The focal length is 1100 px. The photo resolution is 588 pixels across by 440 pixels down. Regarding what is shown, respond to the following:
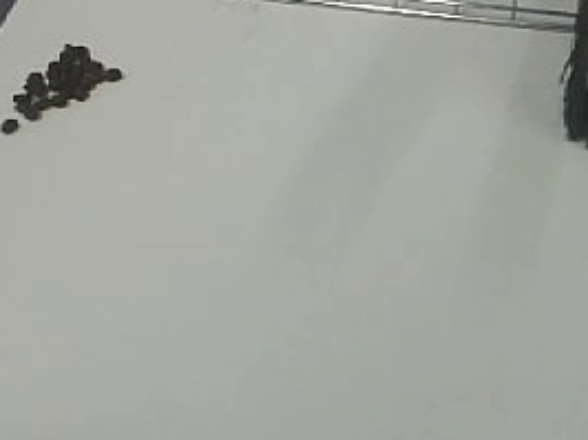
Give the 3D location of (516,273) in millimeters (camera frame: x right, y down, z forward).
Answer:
(101, 24, 494)

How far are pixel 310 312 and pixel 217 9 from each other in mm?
256

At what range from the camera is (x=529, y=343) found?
46.2cm

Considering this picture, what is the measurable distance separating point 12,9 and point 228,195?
0.221 meters

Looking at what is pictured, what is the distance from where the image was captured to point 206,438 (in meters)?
0.441

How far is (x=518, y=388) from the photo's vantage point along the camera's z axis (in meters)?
0.445

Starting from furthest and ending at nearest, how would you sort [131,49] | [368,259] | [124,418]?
[131,49] > [368,259] > [124,418]

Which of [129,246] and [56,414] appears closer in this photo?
[56,414]

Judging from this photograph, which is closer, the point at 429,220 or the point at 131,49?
the point at 429,220

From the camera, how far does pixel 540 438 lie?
0.426 m

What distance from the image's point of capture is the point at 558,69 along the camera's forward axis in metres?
0.606

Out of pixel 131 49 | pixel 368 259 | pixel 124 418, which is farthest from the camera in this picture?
pixel 131 49

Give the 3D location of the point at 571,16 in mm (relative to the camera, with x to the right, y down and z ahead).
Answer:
(163, -119, 644)

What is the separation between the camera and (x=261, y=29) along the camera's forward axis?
0.656m

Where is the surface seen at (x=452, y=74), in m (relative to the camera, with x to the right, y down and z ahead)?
(0.088, -0.081, 0.610)

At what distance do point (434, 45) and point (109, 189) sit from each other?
20.6 cm

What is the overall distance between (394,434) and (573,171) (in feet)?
0.598

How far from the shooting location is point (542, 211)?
0.522 m

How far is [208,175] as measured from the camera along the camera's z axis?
0.561 metres

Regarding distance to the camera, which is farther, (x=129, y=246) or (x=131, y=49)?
(x=131, y=49)

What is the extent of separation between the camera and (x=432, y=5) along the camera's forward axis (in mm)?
662

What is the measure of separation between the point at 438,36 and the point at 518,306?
216 mm

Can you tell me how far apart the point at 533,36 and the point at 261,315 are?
0.838 feet
